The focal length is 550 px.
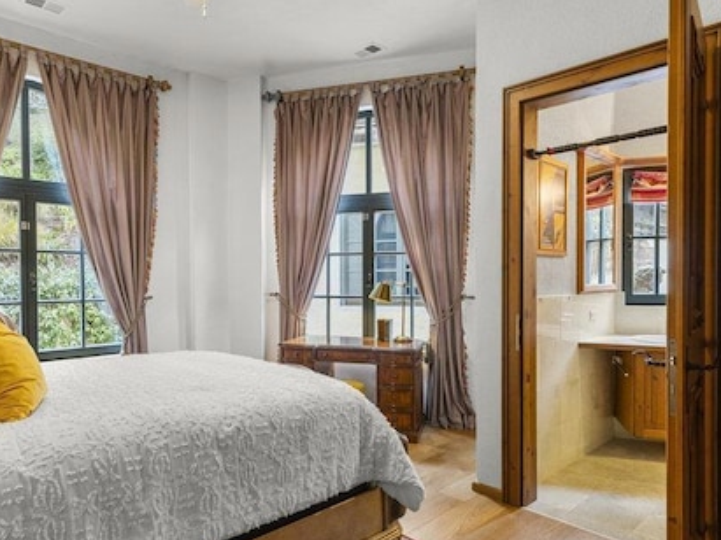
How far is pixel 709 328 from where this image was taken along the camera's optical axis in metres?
2.18

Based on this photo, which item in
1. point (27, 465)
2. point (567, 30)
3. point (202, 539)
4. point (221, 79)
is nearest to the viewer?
point (27, 465)

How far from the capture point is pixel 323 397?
6.98 feet

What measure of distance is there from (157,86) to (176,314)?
192 cm

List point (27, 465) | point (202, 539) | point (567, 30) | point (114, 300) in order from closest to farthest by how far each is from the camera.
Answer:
point (27, 465), point (202, 539), point (567, 30), point (114, 300)

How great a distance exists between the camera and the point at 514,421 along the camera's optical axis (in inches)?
115

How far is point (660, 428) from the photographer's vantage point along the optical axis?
152 inches

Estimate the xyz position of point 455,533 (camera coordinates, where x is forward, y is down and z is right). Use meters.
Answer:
(2.60, 1.23, 0.44)

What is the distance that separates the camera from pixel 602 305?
13.7 ft

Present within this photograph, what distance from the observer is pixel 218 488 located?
1705mm

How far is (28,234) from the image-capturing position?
3.91 meters

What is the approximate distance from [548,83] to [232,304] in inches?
128

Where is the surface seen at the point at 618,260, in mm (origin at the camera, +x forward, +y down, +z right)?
(4304, -66, 1897)

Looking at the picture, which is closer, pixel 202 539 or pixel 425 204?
pixel 202 539

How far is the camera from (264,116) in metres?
4.99

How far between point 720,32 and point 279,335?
3.67 meters

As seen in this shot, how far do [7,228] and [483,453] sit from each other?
11.7 ft

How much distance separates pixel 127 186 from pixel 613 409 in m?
4.04

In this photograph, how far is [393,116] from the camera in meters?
4.60

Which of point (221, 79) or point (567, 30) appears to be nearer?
point (567, 30)

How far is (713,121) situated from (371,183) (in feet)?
9.69

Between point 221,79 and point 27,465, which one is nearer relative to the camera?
point 27,465

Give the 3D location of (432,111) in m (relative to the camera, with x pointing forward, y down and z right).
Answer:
(4.49, -1.25, 0.55)
